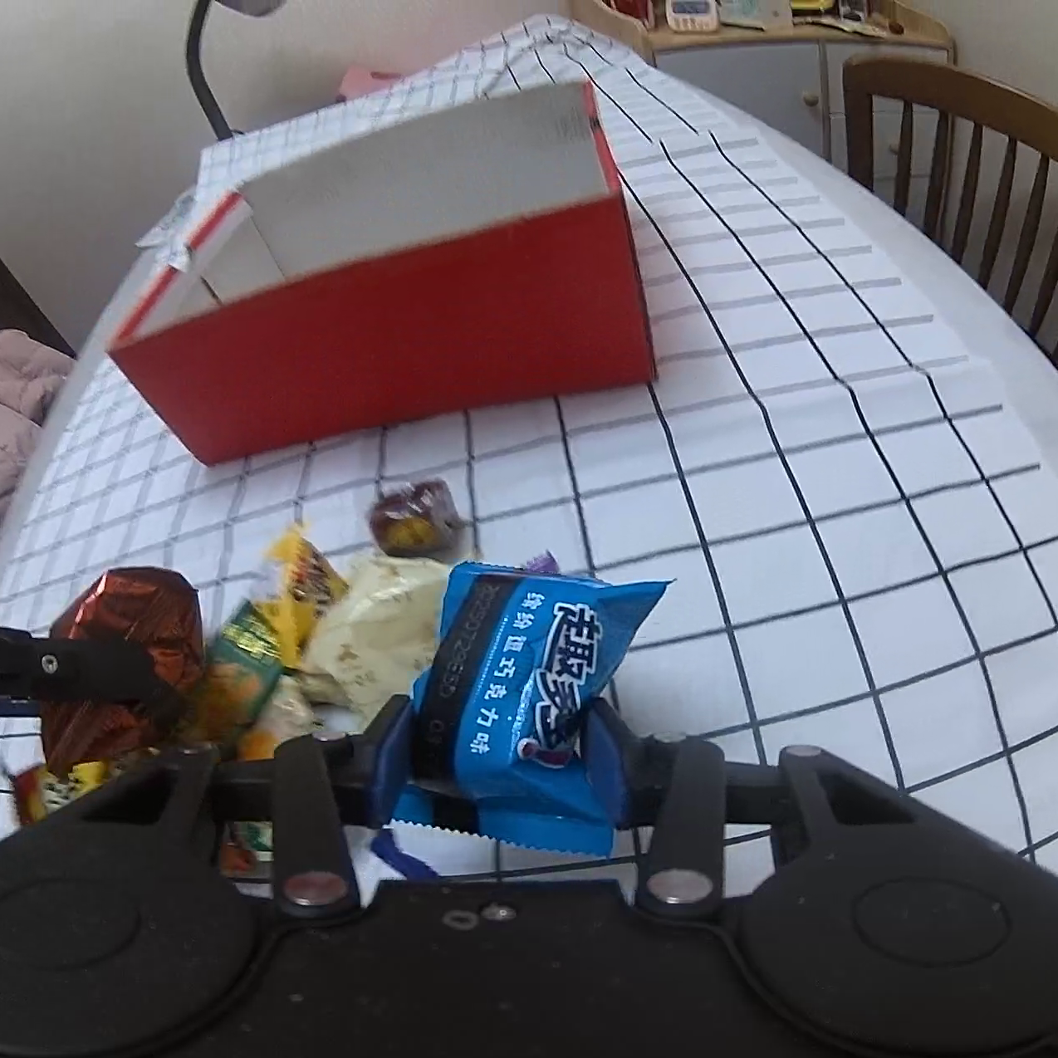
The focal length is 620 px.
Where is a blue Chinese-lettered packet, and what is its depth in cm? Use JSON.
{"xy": [529, 646], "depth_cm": 13.7}
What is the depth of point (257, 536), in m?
0.321
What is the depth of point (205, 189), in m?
0.763
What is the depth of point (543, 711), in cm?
13.0
